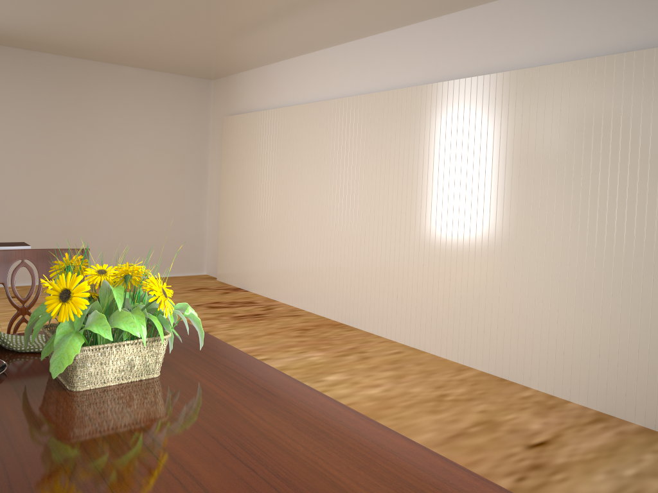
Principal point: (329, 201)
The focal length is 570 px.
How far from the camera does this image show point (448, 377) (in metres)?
3.56

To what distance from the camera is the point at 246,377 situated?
115 cm

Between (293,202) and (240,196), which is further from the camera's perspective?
(240,196)

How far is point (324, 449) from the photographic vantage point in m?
0.84

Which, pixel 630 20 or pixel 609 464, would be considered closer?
pixel 609 464

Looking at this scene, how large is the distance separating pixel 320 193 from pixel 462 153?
5.36ft

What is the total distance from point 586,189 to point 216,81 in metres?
5.01

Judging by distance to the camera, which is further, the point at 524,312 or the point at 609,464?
the point at 524,312

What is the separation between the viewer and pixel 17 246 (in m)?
2.75

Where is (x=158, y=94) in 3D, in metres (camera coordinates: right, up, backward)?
(-2.02, 1.26, -6.74)

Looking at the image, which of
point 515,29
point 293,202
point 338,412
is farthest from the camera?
point 293,202

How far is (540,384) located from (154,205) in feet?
16.0

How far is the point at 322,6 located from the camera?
13.3ft

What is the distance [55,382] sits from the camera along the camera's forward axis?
1.07m

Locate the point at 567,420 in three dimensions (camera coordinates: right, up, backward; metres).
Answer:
(1.24, -1.14, -2.95)

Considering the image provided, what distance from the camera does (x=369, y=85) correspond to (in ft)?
15.7

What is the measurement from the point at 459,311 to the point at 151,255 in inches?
165

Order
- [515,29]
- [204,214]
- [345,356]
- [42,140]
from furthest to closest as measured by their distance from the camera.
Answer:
[204,214] → [42,140] → [345,356] → [515,29]

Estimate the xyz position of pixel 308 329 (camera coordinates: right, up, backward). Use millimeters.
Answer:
(-170, -1045, -4614)

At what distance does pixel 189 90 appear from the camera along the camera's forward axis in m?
6.98

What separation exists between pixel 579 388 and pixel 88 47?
205 inches

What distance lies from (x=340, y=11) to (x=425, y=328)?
7.85 ft

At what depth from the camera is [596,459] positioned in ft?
8.29
